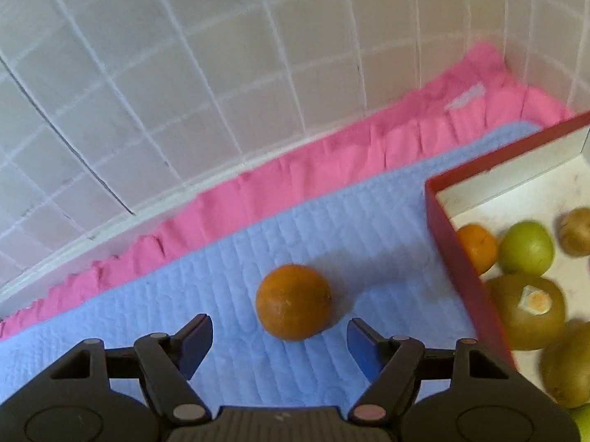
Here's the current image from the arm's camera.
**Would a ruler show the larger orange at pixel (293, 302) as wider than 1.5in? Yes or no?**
yes

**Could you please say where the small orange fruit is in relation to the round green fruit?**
Next to it, on its left.

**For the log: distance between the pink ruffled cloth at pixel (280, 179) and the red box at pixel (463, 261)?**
7.6in

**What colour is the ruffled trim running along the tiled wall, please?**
The ruffled trim is pink.

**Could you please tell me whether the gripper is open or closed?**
It is open.

